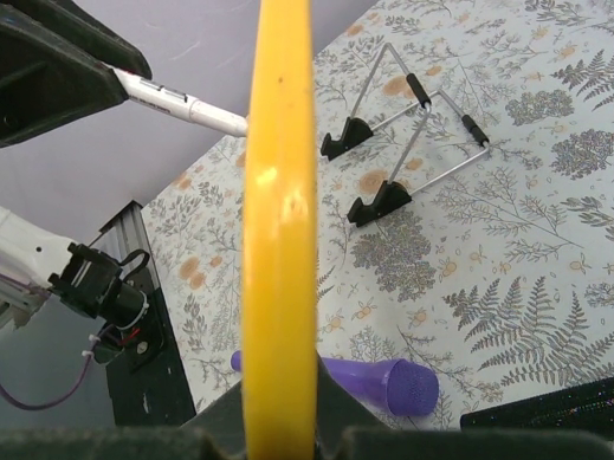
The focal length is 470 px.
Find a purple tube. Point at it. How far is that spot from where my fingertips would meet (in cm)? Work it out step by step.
Where the fingertips would meet: at (289, 348), depth ≈ 14.9 cm
Purple tube: at (402, 387), depth ≈ 37.9 cm
Forward = object depth - fingertip depth = 37.9 - 14.9 = 23.0 cm
Right of the fingertips ≈ 9.0 cm
Down from the fingertips ≈ 6.1 cm
Total distance = sqrt(forward^2 + right^2 + down^2) = sqrt(23.0^2 + 9.0^2 + 6.1^2) = 25.4 cm
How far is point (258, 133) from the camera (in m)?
0.06
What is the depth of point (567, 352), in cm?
36.5
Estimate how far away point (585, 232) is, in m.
0.41
